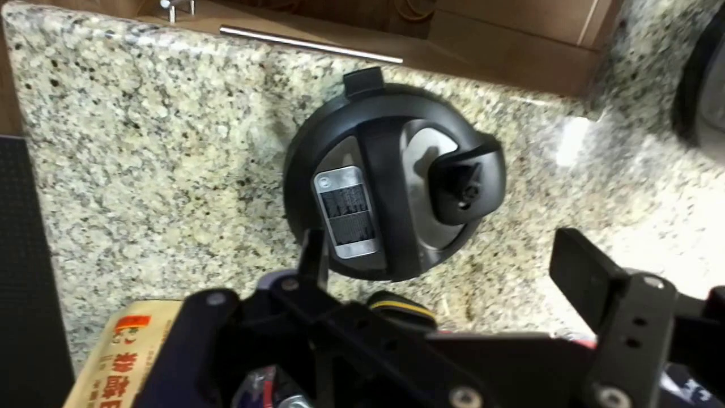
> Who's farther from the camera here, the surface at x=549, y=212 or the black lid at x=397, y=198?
The surface at x=549, y=212.
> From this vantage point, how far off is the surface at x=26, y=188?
Approx. 123.9 cm.
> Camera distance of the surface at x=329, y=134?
Approx. 38.3 cm.
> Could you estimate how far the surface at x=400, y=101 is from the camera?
Approx. 38.1 cm.
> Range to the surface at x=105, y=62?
Approx. 36.6 cm.
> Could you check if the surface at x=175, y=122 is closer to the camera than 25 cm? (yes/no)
No.
